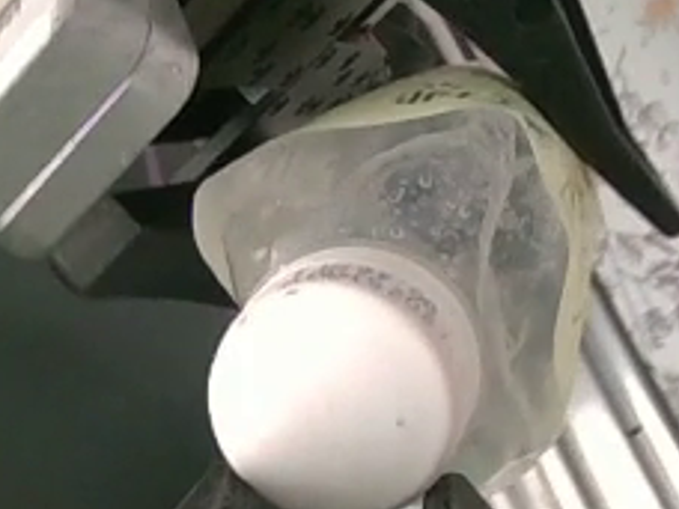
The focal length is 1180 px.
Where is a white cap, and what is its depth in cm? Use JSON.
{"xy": [343, 373], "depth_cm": 13.3}
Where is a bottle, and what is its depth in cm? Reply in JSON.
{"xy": [445, 355], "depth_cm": 13.8}
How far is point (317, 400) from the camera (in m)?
0.133
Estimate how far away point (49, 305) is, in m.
0.754
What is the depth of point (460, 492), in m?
0.130
